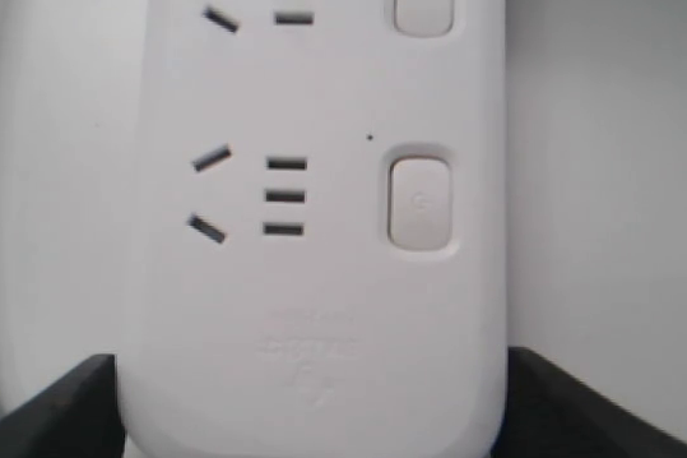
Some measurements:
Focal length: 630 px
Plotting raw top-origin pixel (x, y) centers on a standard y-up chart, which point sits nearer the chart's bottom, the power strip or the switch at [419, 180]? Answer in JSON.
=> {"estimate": "the switch"}
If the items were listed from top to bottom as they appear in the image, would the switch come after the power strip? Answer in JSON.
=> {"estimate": "no"}
